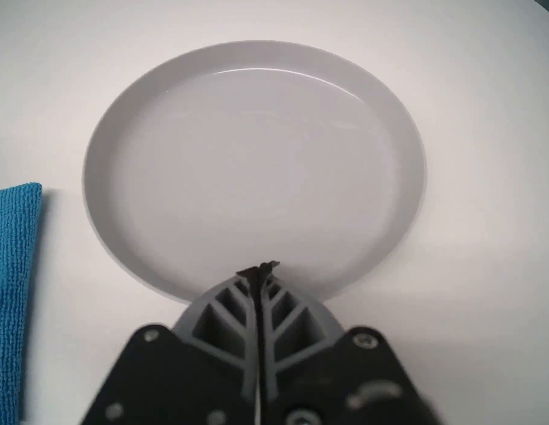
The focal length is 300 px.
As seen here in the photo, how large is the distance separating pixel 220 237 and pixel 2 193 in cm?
12.6

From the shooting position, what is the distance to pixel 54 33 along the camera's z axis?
252 mm

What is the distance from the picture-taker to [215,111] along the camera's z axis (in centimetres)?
19.1

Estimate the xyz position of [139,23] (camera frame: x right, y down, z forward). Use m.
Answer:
(-0.130, -0.183, 0.253)

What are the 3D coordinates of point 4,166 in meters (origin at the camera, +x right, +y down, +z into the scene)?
(-0.184, -0.030, 0.170)

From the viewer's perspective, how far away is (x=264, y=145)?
17.9 centimetres

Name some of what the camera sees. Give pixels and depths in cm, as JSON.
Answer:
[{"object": "plate", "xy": [250, 162], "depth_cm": 17.3}]

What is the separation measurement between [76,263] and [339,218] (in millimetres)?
140

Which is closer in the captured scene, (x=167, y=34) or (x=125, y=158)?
(x=125, y=158)

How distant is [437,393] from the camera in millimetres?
120

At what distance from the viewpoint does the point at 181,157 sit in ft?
0.56

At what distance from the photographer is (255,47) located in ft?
0.67

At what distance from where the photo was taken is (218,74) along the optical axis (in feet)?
0.69

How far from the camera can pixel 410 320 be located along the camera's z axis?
0.14 m

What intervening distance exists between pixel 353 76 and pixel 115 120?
0.16 meters

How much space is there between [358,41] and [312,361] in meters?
0.26

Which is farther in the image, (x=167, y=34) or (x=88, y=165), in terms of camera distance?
(x=167, y=34)

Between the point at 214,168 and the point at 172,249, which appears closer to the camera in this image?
the point at 172,249
